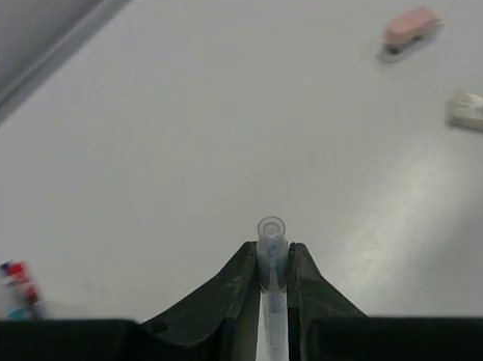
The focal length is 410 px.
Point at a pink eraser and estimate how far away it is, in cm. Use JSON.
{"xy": [417, 22], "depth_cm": 40.3}
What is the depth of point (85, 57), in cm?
46.3
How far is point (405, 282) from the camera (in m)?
0.356
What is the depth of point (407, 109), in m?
0.410
